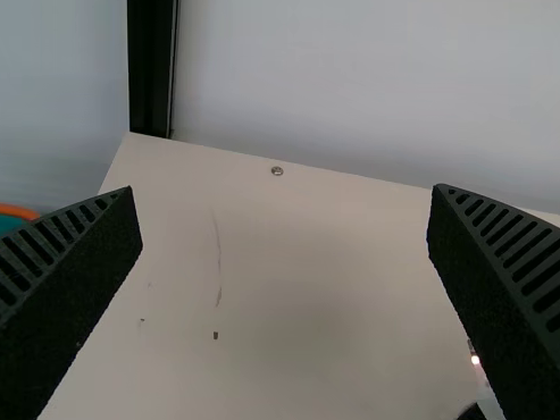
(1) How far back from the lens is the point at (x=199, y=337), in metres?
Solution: about 0.360 metres
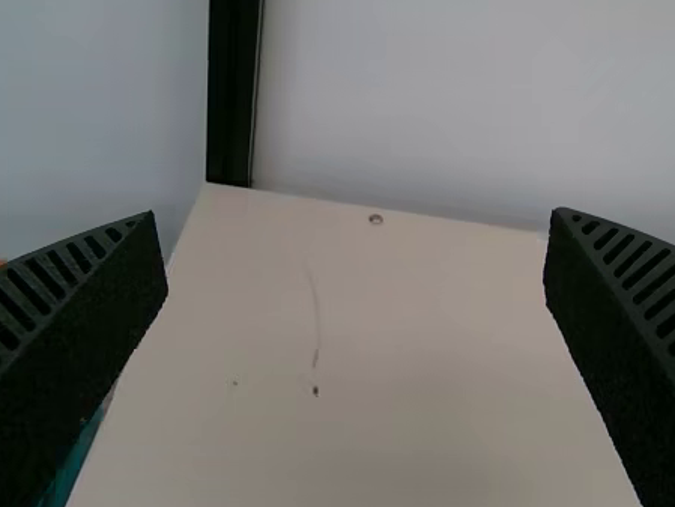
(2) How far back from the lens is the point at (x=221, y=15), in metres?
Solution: about 0.475 metres
